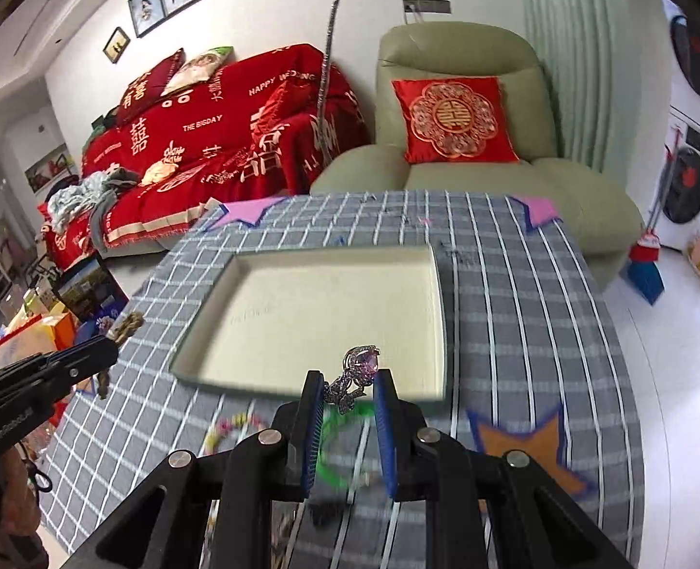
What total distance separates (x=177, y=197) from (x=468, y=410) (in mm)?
1351

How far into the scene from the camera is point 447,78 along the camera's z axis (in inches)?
34.51

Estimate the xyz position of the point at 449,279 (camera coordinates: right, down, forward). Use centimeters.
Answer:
(12.5, -0.7, 35.9)

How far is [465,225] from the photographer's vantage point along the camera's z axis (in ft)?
1.447

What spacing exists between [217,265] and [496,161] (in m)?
0.900

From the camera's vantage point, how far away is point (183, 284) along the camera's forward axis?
44.4 centimetres

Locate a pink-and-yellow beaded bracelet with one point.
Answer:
(229,426)

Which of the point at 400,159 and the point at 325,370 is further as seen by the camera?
the point at 400,159

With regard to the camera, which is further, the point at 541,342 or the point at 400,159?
the point at 400,159

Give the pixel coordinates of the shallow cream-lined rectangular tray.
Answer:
(432, 284)

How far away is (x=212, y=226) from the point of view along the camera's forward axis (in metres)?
0.577

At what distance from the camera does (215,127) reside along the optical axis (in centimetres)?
142.0

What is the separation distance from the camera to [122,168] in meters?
1.437

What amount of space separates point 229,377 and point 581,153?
52.16 inches

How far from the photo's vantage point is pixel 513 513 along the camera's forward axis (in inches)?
1.72

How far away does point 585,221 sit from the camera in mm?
565

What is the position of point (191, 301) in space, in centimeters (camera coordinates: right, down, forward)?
(-24.1, 2.3, 40.8)

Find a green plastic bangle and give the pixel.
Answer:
[335,459]

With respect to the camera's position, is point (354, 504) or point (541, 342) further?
point (541, 342)

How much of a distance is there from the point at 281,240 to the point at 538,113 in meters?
1.129

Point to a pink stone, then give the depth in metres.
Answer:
(356, 368), 0.130 metres
